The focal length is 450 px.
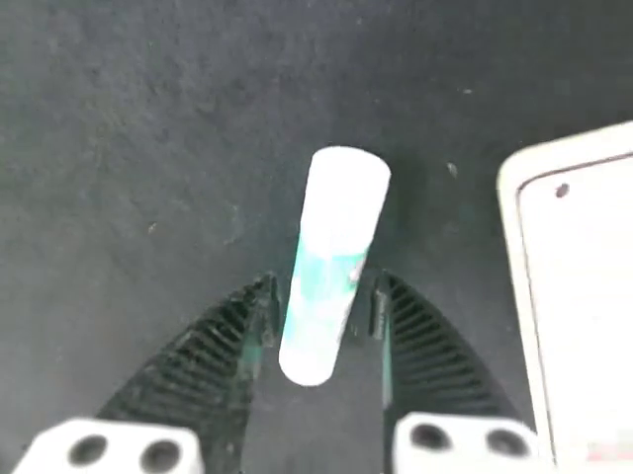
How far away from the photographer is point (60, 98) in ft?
0.412

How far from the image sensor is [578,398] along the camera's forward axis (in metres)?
0.154

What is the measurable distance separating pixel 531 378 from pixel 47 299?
18.5 centimetres

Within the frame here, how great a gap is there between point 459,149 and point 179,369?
0.084 m

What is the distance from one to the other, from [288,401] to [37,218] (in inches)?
4.77

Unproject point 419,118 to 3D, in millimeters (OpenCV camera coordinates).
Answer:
(27, -27, 110)

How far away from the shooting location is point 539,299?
0.134 m

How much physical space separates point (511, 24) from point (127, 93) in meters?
0.095

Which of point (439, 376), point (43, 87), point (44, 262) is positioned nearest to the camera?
point (439, 376)

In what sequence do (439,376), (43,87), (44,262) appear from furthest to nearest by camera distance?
1. (44,262)
2. (43,87)
3. (439,376)

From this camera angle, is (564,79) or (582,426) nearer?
(564,79)

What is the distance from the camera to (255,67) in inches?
4.33

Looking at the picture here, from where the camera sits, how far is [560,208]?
0.117 metres

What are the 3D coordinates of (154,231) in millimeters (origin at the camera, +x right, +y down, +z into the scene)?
(-52, 0, 149)

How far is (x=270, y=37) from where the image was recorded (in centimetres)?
10.5

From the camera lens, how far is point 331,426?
7.82 inches

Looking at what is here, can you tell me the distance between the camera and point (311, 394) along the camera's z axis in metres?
0.188

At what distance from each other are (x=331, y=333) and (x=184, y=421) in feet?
0.200

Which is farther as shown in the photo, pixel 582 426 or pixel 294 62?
pixel 582 426

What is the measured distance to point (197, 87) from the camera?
116 mm

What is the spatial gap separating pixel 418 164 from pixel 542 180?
0.100ft

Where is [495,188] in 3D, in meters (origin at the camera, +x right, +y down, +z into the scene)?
(0.048, -0.011, 0.118)

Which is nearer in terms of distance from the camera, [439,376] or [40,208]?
[439,376]
